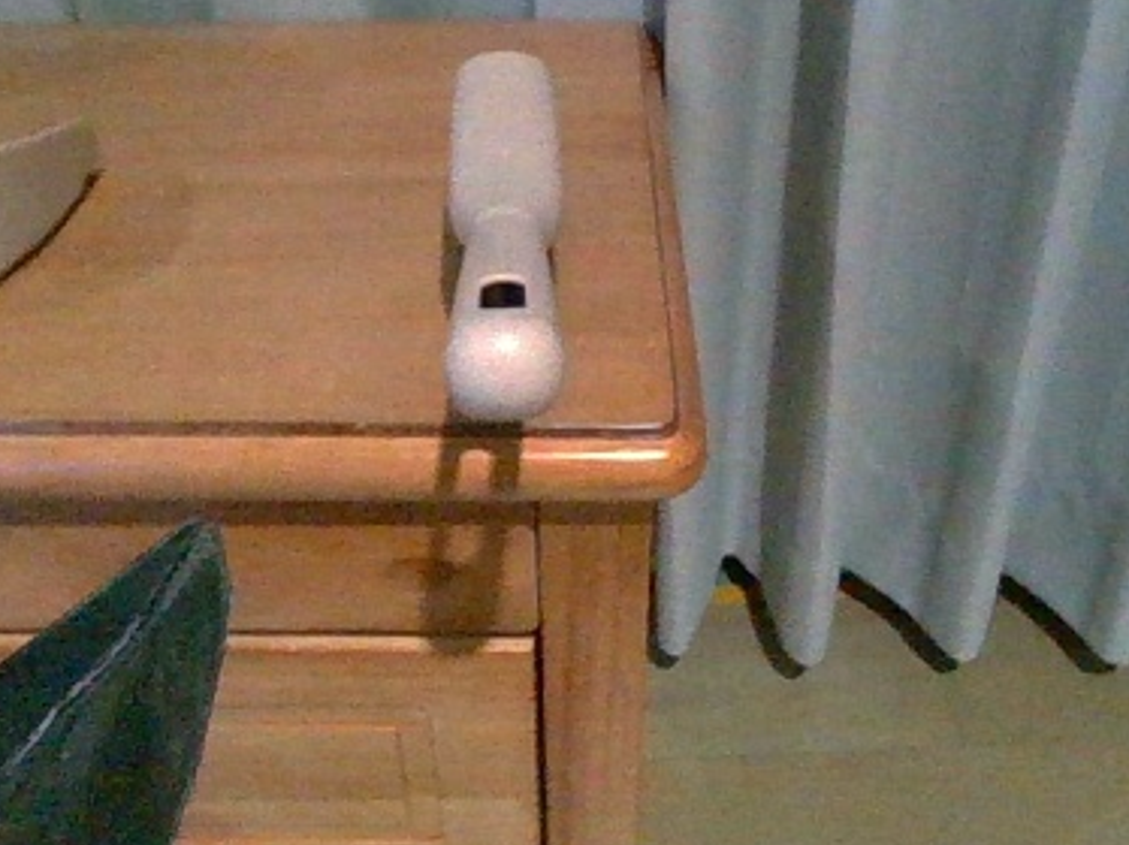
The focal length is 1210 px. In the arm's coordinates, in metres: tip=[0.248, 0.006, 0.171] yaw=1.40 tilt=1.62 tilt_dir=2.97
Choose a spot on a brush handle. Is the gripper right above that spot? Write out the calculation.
Brush handle: at (499, 227)
Spot straight below the gripper: below the picture
Offset right in the picture ≈ -0.040 m
Offset up in the picture ≈ 0.226 m
Picture right, in the arm's axes = (cos(yaw), sin(yaw)) = (cos(1.40), sin(1.40)) = (0.170, 0.985)
Picture up, in the arm's axes = (-sin(yaw), cos(yaw)) = (-0.985, 0.170)
Move = offset right × picture right + offset up × picture up = -0.040 × (0.170, 0.985) + 0.226 × (-0.985, 0.170) = (-0.229, -0.001) m
Goal = tip + move = (0.248, 0.006) + (-0.229, -0.001) = (0.019, 0.005) m
Length of the move = √((-0.229)² + (-0.001)²) = 0.229 m
Lined up (within 0.02 m)? 0.229 ≥ 0.02, so no
